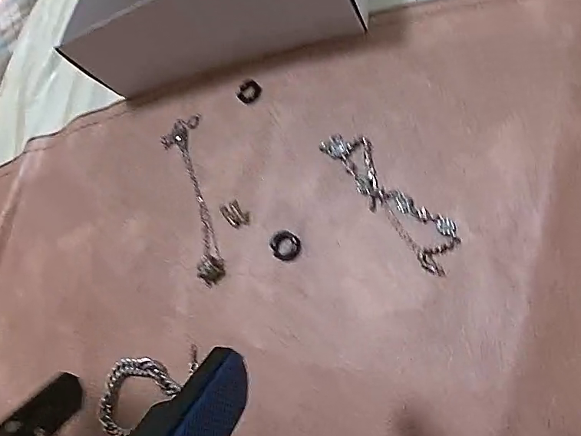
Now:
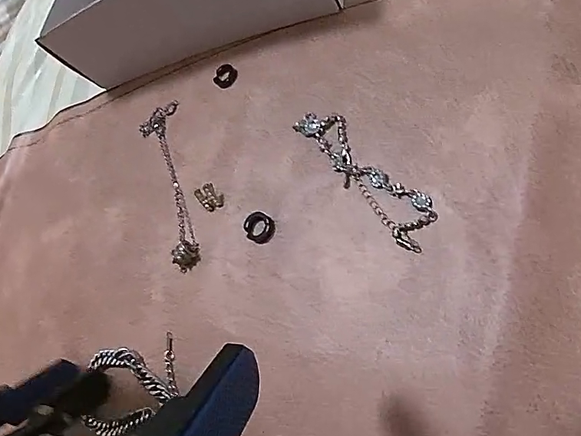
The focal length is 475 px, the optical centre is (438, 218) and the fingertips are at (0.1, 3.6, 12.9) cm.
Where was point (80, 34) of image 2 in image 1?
[102, 44]
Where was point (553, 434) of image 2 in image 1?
out of view
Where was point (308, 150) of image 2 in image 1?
[333, 172]
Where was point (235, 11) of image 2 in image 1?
[260, 29]
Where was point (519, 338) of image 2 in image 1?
[535, 357]
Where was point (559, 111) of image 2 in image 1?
[577, 141]
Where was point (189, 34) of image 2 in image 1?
[213, 49]
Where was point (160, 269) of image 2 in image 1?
[184, 282]
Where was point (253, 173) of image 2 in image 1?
[278, 191]
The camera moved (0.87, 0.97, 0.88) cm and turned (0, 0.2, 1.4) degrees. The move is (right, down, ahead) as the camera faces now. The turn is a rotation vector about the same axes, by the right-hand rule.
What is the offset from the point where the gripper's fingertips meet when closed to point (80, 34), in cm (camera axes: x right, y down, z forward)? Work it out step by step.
Same point in image 1: (102, 44)
Lens distortion: too large to triangulate
Estimated depth ~ 19.3 cm
Right of the camera ~ -20.0 cm
Down from the camera ~ -10.3 cm
Offset = (right, down, depth) - fingertips = (-20.0, -10.3, 19.3) - (0.1, 3.6, 12.9) = (-20.1, -13.9, 6.4) cm
Between the fingers? no
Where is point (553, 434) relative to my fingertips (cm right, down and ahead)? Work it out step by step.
Same point in image 1: out of view, so can't triangulate
Estimated depth ~ 15.2 cm
Right of the camera ~ 4.1 cm
Down from the camera ~ 7.6 cm
Offset = (right, down, depth) - fingertips = (4.1, 7.6, 15.2) - (0.1, 3.6, 12.9) = (4.0, 4.0, 2.3) cm
Between the fingers? no
